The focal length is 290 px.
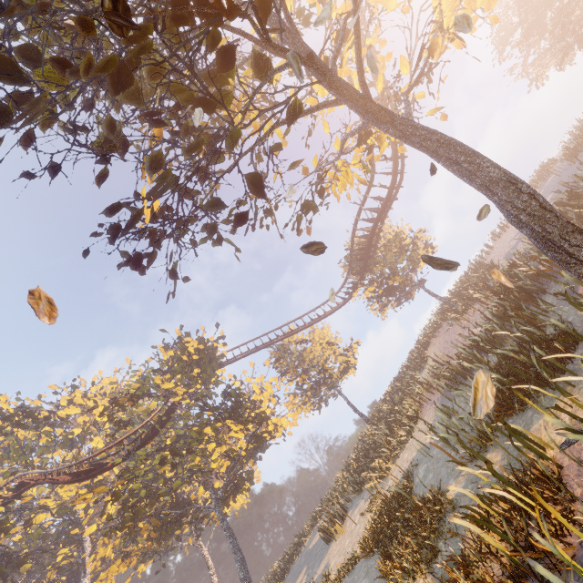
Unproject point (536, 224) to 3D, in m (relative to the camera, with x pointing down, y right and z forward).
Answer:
(-0.94, 3.46, 4.11)

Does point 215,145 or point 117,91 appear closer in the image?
point 117,91

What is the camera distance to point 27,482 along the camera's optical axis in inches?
946

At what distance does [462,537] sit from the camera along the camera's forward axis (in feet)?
19.2

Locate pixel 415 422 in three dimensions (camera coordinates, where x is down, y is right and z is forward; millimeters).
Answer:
(7420, 7058, 16547)

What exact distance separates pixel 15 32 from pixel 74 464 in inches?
887

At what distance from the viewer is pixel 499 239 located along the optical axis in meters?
31.8

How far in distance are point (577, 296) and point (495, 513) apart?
6.49 metres

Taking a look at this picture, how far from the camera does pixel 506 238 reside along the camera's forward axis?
2811cm

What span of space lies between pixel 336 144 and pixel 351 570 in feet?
49.7

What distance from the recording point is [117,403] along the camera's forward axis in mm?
22797

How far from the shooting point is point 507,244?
82.7 ft

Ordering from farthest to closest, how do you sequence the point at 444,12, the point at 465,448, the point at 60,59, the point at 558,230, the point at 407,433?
the point at 407,433
the point at 465,448
the point at 444,12
the point at 558,230
the point at 60,59

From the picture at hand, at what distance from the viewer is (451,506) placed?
23.0ft

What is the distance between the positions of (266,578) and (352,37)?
43789 millimetres

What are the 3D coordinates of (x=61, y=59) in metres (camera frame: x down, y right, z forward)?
(-2.34, -2.32, 2.94)

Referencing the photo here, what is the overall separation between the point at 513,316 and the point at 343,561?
40.6 feet

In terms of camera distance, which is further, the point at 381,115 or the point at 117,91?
the point at 381,115

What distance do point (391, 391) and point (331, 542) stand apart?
15363mm

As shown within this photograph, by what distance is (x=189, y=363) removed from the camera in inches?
1025

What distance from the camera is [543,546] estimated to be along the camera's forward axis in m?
3.70

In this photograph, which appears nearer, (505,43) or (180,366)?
(180,366)

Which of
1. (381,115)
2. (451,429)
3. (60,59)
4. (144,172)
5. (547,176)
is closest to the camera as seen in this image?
(60,59)
